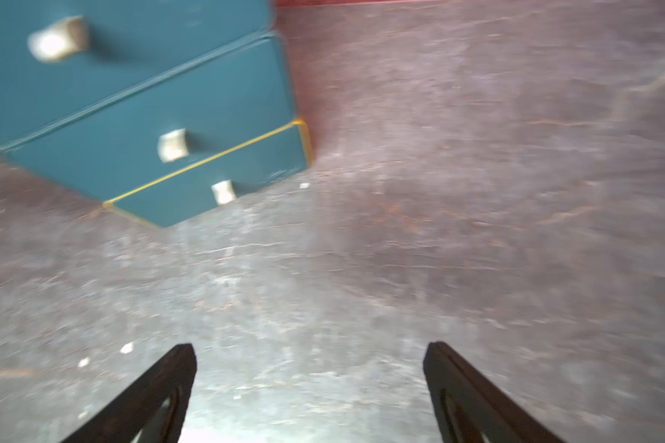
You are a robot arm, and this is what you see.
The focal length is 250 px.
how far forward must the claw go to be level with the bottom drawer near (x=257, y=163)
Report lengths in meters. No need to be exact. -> ~0.18 m.
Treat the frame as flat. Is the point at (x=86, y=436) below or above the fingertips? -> Below.
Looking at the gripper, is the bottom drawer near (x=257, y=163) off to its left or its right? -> Left.
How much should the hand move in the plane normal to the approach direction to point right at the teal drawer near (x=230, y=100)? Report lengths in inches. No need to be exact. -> 2 in left / 3 in up.
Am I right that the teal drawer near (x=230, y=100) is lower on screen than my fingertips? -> No.
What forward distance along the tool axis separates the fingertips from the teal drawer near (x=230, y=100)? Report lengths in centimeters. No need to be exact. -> ~12 cm.
